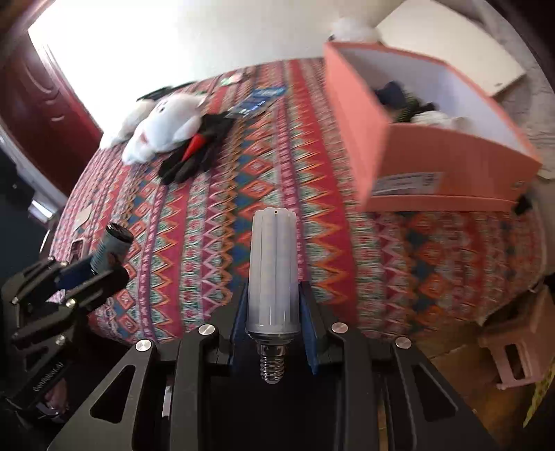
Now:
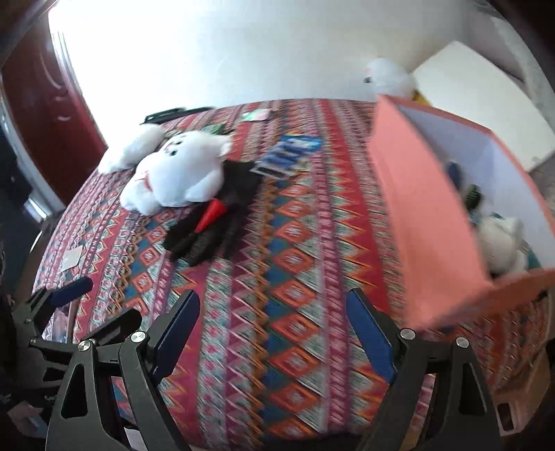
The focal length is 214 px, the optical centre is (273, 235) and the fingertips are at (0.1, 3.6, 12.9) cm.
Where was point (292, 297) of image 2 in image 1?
[255, 191]
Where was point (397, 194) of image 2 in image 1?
[344, 113]
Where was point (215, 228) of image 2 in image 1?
[196, 155]
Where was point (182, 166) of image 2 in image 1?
[169, 116]
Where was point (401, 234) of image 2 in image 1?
[346, 137]
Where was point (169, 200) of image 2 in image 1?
[161, 144]
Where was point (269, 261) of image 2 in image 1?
[237, 171]
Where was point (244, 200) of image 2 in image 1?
[219, 135]
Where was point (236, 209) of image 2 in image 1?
[212, 140]
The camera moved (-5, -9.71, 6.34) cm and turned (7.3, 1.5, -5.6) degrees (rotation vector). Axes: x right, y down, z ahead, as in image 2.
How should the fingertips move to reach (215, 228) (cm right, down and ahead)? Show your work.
In image 1: (196, 155)
Lens distortion: too large to triangulate
Depth ≈ 28.1 cm
Right of the camera ≈ -7.8 cm
Down from the camera ≈ -0.9 cm
From the fingertips = (right, down, depth) − fingertips = (-7.8, -0.9, 28.1) − (0.1, 3.6, 12.9) = (-7.9, -4.5, 15.2) cm
Between the fingers? no
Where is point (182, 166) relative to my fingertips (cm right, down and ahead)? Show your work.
In image 1: (169, 116)
Lens distortion: too large to triangulate
Depth ≈ 28.7 cm
Right of the camera ≈ -13.6 cm
Down from the camera ≈ -10.4 cm
From the fingertips = (right, down, depth) − fingertips = (-13.6, -10.4, 28.7) − (0.1, 3.6, 12.9) = (-13.7, -14.0, 15.8) cm
Between the fingers? no
